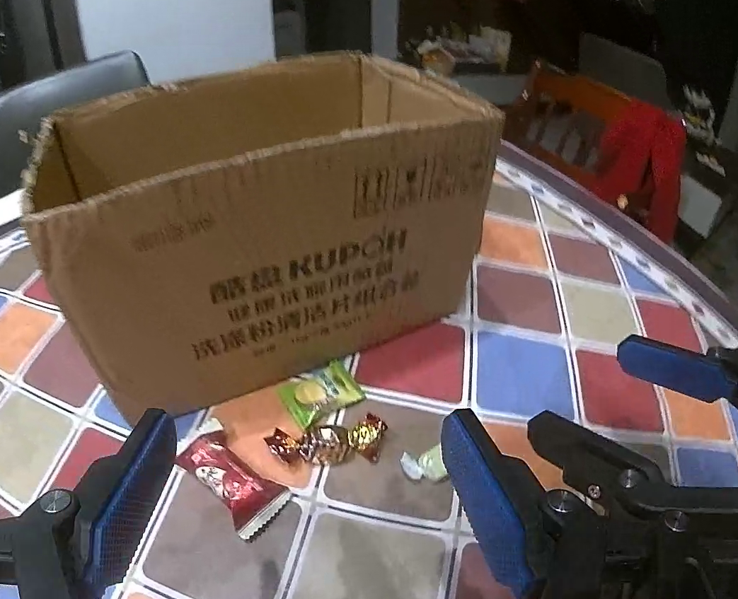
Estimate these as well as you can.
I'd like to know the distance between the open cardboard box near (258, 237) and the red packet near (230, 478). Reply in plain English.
Approximately 118 millimetres.
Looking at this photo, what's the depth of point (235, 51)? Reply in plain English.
Close to 1171 millimetres.
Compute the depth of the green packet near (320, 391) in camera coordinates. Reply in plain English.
Approximately 243 millimetres.
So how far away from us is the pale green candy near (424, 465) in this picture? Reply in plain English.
Maybe 219 millimetres.
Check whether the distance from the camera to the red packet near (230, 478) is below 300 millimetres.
Yes.
